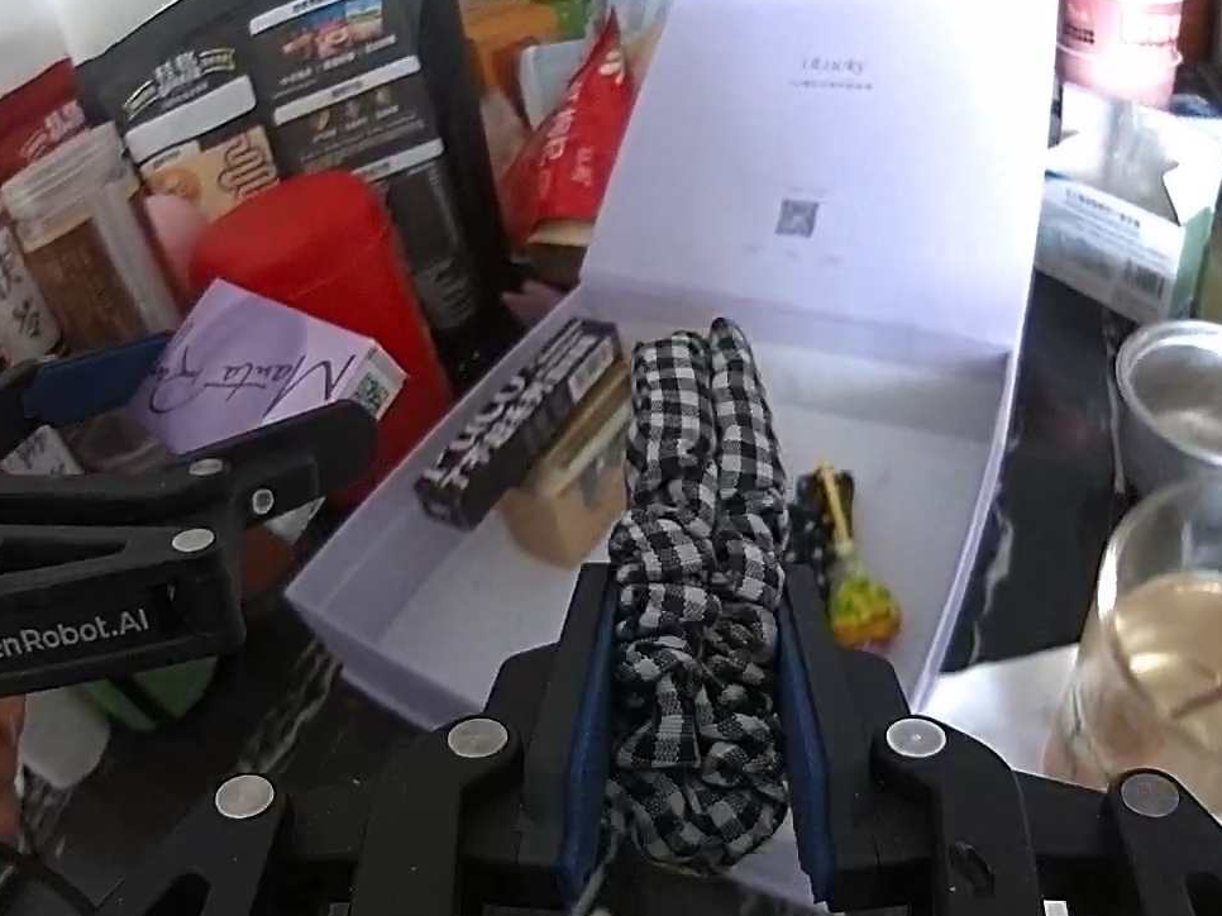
From the viewpoint of someone looking back toward the camera, is the red canister @ (x=315, y=246) left of the black-and-white checked scrunchie @ (x=701, y=788)? Format: JSON
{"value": "no"}
As the camera sees it, on which side, left or right, is the red canister @ (x=315, y=246) free to be touched without a sideways swipe also catching the black-and-white checked scrunchie @ (x=701, y=788)? Format: JSON
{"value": "left"}
If the lens is focused on the black-and-white checked scrunchie @ (x=701, y=788), should I tell the photographer to turn the focus nearer or farther to sharpen the red canister @ (x=315, y=246)? Format: JSON
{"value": "farther"}
If the two objects were slid sideways until they lined up along the camera's line of sight, which would block the other from view, the red canister @ (x=315, y=246) or the black-and-white checked scrunchie @ (x=701, y=788)? Format: JSON
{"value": "the black-and-white checked scrunchie"}
